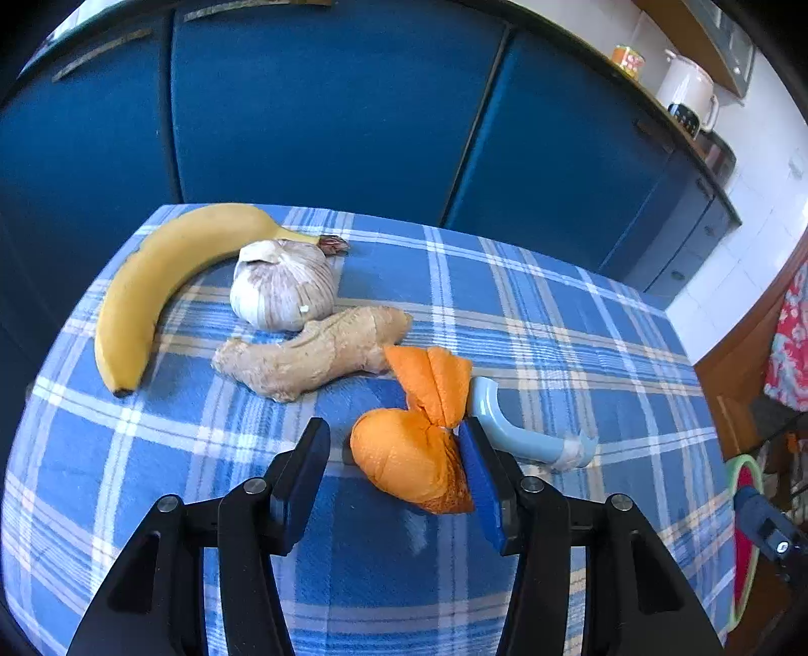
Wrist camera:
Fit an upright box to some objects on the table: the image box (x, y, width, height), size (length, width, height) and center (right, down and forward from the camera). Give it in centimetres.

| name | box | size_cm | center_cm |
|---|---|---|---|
| garlic bulb | [230, 239, 106, 92] | [4.9, 4.1, 3.6] | [-5.8, -1.6, 14.1] |
| ginger root | [212, 306, 200, 96] | [9.0, 2.7, 2.3] | [-3.8, 1.3, 13.1] |

